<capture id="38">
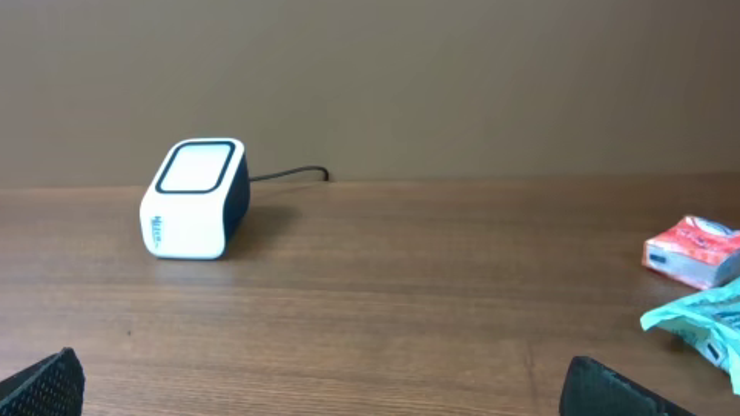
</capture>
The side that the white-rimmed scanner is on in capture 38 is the left.
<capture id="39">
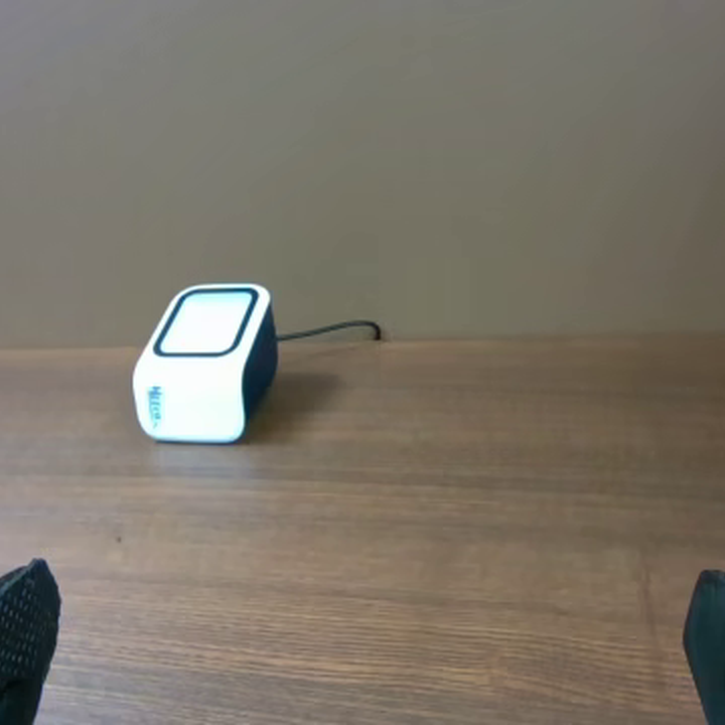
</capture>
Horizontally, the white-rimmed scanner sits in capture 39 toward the left.
